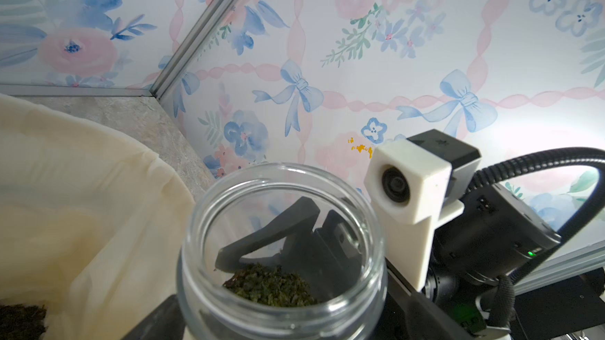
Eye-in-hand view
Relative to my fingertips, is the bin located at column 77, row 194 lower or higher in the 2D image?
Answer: Higher.
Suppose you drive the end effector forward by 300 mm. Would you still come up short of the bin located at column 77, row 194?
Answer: Nope.
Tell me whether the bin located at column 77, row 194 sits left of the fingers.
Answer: Yep.
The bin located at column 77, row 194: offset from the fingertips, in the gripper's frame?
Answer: 199 mm to the left, 23 mm down, 116 mm forward.
